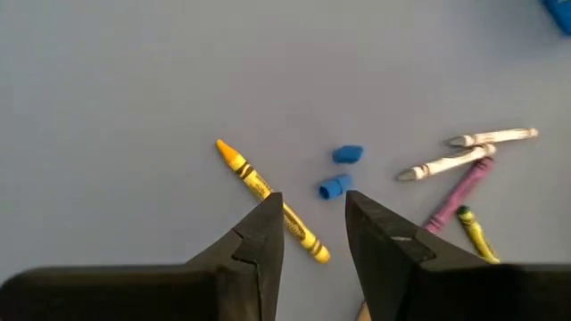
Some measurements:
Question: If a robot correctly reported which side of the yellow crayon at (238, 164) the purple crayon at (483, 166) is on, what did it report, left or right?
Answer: right

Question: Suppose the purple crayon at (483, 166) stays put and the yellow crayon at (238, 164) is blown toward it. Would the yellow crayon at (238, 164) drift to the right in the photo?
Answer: yes

